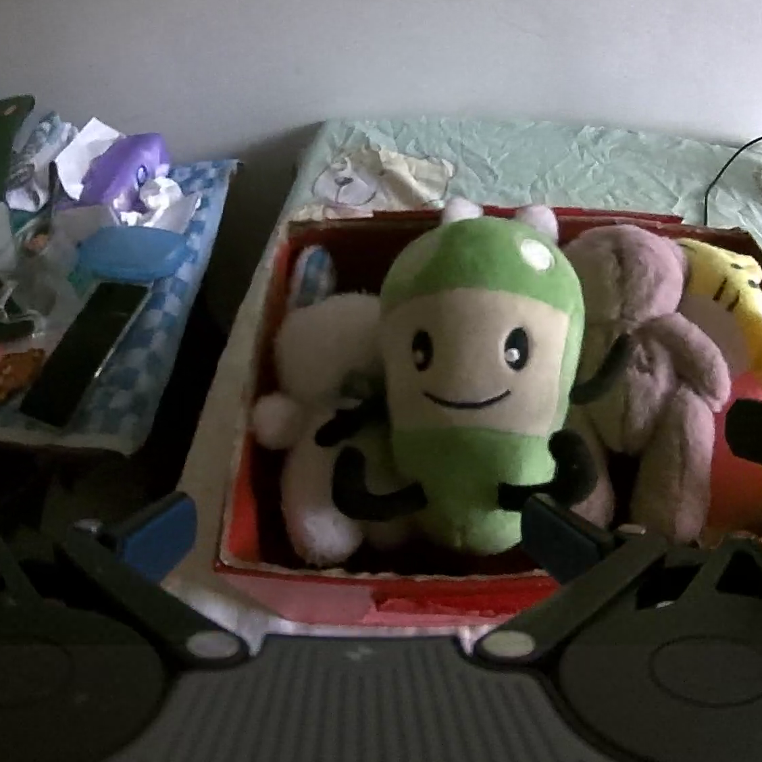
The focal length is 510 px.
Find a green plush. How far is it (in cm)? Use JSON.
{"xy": [480, 299], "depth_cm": 16.2}
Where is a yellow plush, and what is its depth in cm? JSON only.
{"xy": [724, 299], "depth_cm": 19.8}
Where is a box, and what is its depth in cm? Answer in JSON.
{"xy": [423, 586], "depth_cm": 16.2}
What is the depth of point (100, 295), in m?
0.456
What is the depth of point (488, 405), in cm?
16.4
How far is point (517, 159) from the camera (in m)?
0.516
